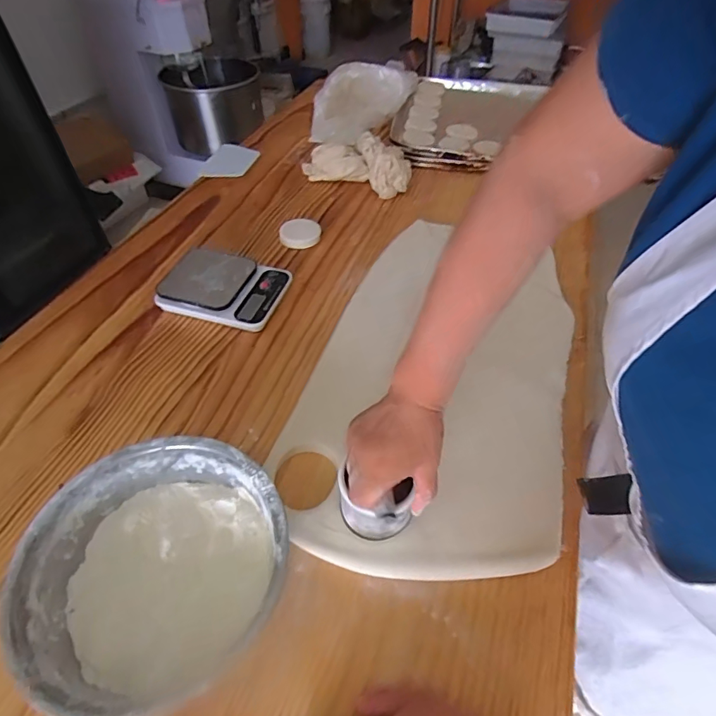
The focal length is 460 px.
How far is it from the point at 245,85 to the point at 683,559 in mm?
1454

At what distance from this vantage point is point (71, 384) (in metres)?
0.592

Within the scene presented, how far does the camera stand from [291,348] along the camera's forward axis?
2.111 feet

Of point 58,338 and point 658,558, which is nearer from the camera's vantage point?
point 658,558

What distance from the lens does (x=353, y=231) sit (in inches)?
31.39

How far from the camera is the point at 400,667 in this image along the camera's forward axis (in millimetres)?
400

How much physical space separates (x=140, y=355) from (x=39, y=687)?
0.394 metres

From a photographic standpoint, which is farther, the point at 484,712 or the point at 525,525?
the point at 525,525

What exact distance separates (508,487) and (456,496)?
0.059 meters

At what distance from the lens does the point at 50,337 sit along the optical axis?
63.3cm

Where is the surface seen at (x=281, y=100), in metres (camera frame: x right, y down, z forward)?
(-0.229, -0.771, 1.383)

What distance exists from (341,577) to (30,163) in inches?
51.95

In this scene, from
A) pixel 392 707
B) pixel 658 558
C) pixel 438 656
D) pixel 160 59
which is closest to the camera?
pixel 658 558

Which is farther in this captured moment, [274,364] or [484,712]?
[274,364]

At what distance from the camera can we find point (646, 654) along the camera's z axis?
0.466 metres

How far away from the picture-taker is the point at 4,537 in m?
0.463

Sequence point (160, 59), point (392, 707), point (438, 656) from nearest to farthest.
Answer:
point (392, 707), point (438, 656), point (160, 59)

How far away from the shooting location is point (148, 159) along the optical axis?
4.644 feet

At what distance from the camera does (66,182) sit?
4.211 feet

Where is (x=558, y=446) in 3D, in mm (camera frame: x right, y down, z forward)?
(227, 101, 524)

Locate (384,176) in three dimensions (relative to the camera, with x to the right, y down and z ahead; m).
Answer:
(0.046, -0.316, 0.803)

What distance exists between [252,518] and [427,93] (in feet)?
2.853

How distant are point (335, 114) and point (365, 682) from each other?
0.918 m
